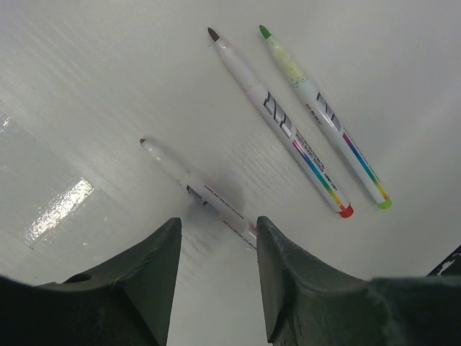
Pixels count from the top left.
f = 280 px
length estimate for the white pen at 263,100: 14 centimeters
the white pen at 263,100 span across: 1 centimeter
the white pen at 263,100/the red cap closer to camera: the white pen
